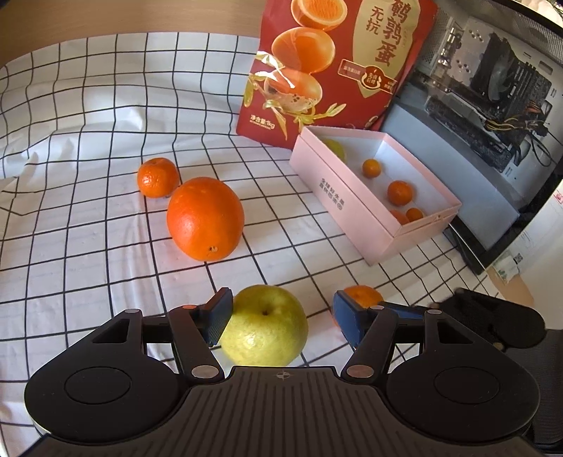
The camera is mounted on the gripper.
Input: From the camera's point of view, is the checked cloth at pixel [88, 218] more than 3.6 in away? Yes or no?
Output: Yes.
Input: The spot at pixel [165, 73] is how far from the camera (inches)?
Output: 12.7
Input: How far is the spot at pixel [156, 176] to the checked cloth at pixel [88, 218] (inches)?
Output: 3.6
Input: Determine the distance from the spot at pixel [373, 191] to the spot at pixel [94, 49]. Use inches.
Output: 19.2
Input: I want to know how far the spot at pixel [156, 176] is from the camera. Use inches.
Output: 9.6
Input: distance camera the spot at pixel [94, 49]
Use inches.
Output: 9.1
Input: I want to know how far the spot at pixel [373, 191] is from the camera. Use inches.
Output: 15.9
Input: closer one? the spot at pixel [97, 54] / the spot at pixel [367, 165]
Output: spot at pixel [97, 54]
